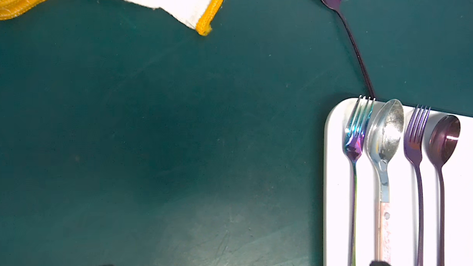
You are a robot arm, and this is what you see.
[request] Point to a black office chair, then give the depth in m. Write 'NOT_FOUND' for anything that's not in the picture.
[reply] NOT_FOUND
[request] Tell me if the purple fork at (415, 134) is further right than the fingers. Yes or no? Write 'NOT_FOUND' for anything that's not in the picture.
[reply] yes
[request] Check the distance from my fingertips to the silver spoon. (Unit: m) Use a full sentence. Write 'NOT_FOUND' for anything that's not in the picture.
[reply] The distance from the fingertips to the silver spoon is 0.212 metres.
[request] would 0.2 metres of forward travel leave the gripper short of the iridescent fork at (354, 142)
Yes or no? Write 'NOT_FOUND' for anything that's not in the picture.
[reply] no
